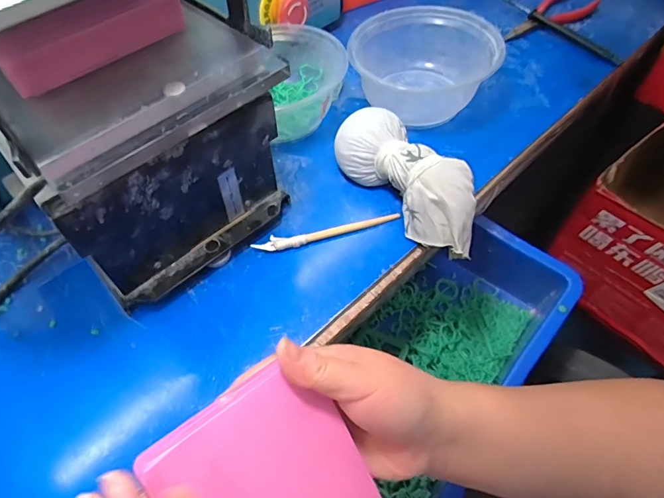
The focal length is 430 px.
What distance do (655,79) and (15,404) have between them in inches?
28.95

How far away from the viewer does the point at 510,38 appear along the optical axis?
497mm

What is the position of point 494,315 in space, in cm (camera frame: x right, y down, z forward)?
(16.6, 6.9, 46.2)

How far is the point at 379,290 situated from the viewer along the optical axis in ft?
1.083

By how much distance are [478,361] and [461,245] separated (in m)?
0.162

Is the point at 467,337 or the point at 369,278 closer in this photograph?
the point at 369,278

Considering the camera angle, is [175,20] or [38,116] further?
[175,20]

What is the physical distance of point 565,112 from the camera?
1.420 feet

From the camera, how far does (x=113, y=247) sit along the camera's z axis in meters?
0.275

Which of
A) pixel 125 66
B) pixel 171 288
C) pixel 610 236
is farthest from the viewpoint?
pixel 610 236

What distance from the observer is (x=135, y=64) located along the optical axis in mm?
237

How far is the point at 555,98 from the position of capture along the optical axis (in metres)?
0.443

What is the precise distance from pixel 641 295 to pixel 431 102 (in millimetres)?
343

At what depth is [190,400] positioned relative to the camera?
280 mm

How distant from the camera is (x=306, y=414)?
23.3cm

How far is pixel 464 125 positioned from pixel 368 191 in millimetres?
128

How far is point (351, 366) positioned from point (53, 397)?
212 millimetres

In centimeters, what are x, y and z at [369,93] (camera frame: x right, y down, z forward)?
(3.6, -15.2, 42.6)

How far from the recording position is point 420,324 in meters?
0.453

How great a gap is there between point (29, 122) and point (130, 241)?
0.309 feet

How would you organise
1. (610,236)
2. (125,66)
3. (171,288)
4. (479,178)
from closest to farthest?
(125,66) < (171,288) < (479,178) < (610,236)

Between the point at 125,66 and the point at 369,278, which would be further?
the point at 369,278

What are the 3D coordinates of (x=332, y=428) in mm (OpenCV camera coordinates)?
(-1, 99, 239)
